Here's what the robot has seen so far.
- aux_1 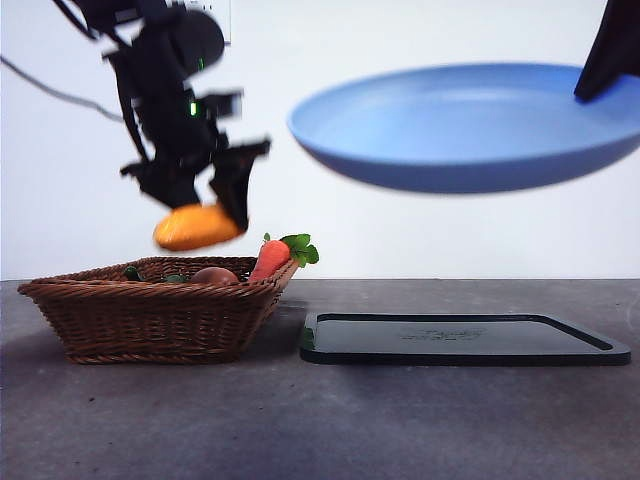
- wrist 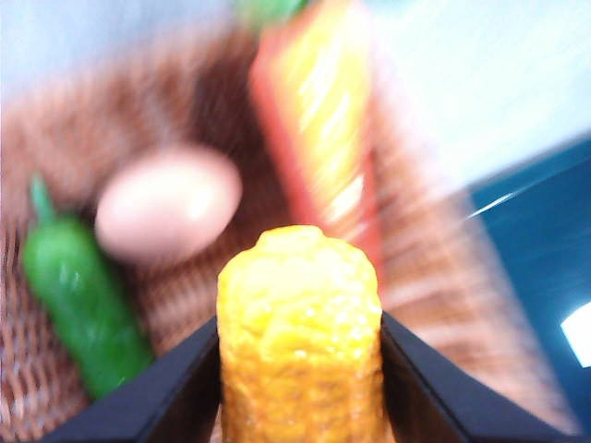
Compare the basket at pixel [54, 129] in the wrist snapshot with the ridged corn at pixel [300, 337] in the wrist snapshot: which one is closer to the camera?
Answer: The ridged corn
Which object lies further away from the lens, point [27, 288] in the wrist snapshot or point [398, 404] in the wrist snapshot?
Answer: Point [27, 288] in the wrist snapshot
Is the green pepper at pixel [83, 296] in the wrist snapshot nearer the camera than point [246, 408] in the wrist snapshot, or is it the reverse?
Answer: Point [246, 408] in the wrist snapshot
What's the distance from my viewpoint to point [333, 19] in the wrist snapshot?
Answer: Approx. 14.3cm
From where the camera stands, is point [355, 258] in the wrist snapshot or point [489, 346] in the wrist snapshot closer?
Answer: Point [355, 258] in the wrist snapshot
